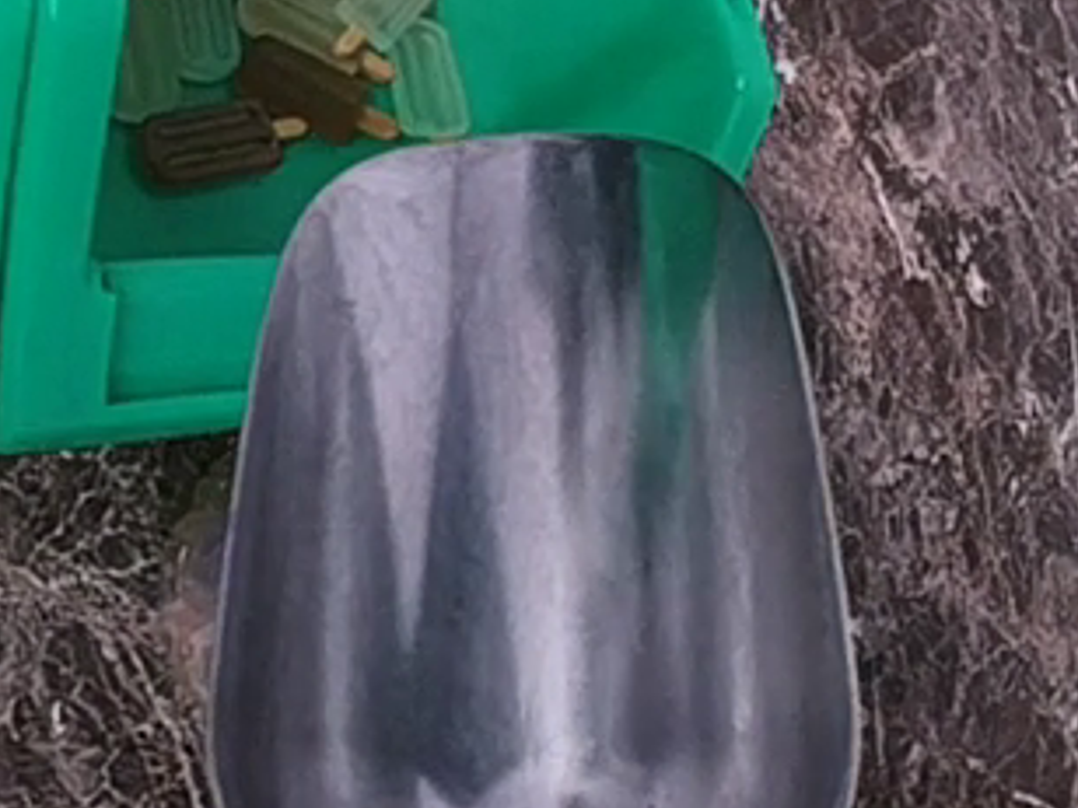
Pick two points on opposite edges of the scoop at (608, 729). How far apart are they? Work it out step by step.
Actual size ≈ 5.6 cm
Edge pixels: (211, 729), (855, 729)
Size in the image = 855 - 211 = 644 px
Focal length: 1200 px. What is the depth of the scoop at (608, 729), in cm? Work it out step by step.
Depth = focal length · actual size / size in the image = 1200 · 5.6 / 644 = 10.4 cm
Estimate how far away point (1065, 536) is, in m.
0.429
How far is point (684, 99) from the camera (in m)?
0.201
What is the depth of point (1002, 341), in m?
0.400
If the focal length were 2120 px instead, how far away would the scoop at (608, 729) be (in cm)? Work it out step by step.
Depth = focal length · actual size / size in the image = 2120 · 5.6 / 644 = 18.4 cm
